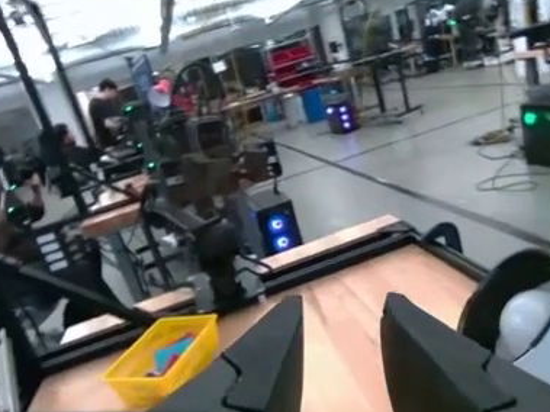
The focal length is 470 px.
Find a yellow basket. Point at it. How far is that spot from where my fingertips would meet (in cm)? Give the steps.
Where the fingertips would meet: pixel (348, 316), depth ≈ 10.9 cm
Yellow basket: pixel (141, 390), depth ≈ 62.9 cm
Forward = object depth - fingertip depth = 62.9 - 10.9 = 52.0 cm
Right of the fingertips ≈ -22.6 cm
Down from the fingertips ≈ 18.9 cm
Distance = sqrt(forward^2 + right^2 + down^2) = sqrt(52.0^2 + (-22.6)^2 + 18.9^2) = 59.8 cm
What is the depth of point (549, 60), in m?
3.652
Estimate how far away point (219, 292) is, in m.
0.861
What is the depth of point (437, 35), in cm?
581.6
